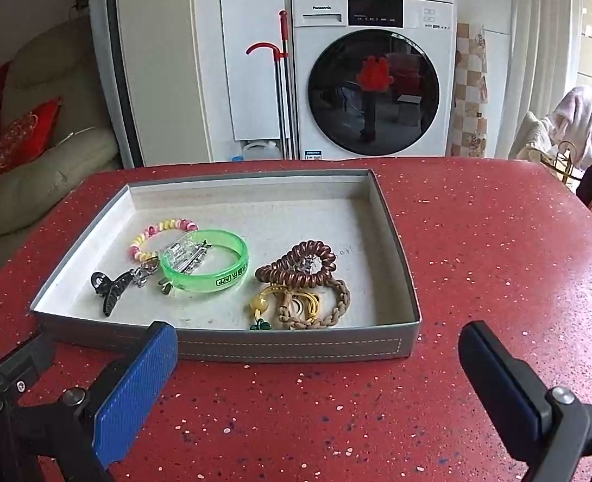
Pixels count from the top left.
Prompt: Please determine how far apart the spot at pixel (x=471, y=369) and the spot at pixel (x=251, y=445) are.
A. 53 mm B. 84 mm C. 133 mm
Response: C

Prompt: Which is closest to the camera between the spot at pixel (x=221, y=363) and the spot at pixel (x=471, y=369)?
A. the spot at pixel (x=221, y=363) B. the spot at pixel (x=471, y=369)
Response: B

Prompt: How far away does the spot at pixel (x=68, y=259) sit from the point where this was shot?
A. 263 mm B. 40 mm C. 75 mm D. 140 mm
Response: A

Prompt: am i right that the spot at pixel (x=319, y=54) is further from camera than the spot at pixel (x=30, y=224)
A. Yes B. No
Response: A

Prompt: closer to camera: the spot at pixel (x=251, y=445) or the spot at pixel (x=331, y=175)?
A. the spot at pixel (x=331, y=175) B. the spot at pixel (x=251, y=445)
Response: B

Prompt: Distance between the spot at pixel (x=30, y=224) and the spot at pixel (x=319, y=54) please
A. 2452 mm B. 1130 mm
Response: B

